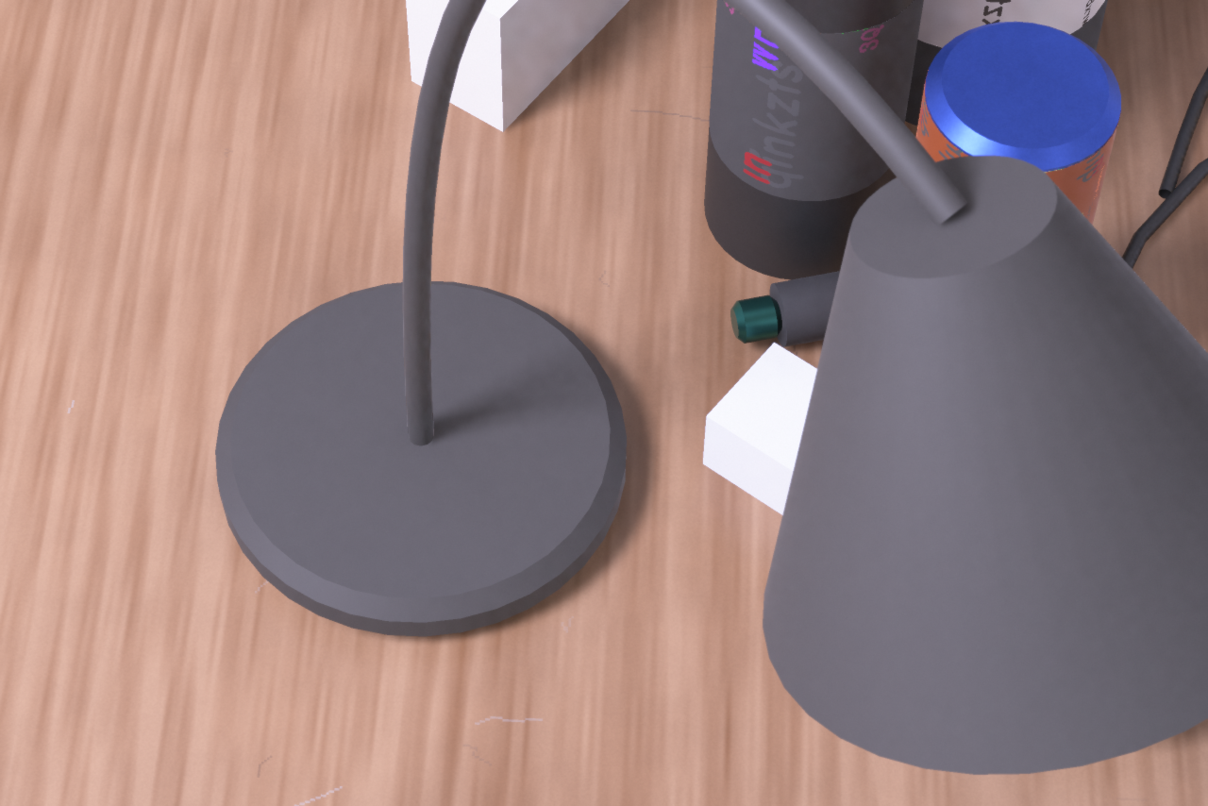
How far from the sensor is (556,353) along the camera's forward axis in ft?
2.707

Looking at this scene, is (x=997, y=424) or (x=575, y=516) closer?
(x=997, y=424)

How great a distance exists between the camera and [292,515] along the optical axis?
0.791 m

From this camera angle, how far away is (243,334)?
2.788 feet

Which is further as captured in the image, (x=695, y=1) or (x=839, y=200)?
(x=695, y=1)

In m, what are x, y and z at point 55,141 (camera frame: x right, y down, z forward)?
(-0.180, -0.086, 0.893)

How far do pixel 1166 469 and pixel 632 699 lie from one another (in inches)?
11.33

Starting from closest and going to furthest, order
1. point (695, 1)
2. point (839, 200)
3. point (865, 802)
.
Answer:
point (865, 802) < point (839, 200) < point (695, 1)

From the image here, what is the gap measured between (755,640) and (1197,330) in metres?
0.181

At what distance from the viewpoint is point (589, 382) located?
2.687 feet

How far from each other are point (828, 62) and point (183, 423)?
1.188 ft

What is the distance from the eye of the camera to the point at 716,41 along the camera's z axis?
0.810 meters

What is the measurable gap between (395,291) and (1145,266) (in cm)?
23.8

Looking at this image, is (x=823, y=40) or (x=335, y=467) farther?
(x=335, y=467)

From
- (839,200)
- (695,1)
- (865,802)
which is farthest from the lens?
(695,1)

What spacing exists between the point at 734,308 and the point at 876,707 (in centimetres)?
31.6

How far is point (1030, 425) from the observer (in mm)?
508

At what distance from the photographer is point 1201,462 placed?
1.716ft

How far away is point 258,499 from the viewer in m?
0.794

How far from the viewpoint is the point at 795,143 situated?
2.658ft

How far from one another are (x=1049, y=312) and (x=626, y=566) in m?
0.313

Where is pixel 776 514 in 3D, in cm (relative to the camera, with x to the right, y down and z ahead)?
(5.1, 3.3, 81.4)

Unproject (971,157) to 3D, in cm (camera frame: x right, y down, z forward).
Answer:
(7.2, -4.8, 53.3)
